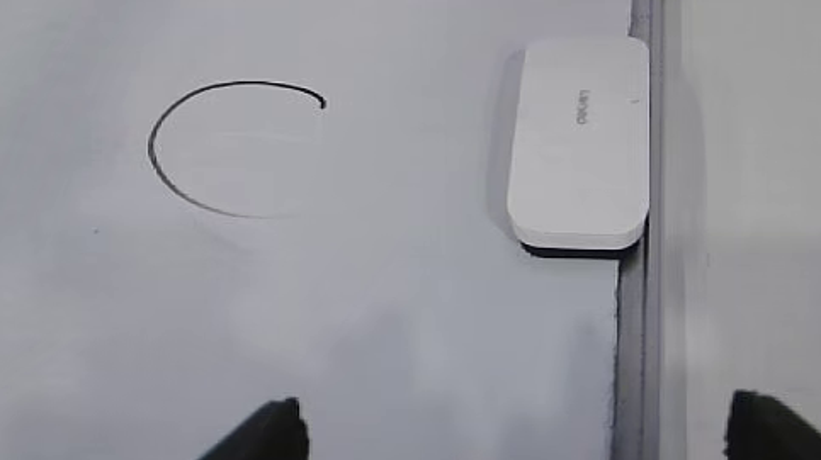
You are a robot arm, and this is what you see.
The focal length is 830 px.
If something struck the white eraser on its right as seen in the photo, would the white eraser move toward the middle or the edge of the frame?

the middle

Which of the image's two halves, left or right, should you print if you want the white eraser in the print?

right

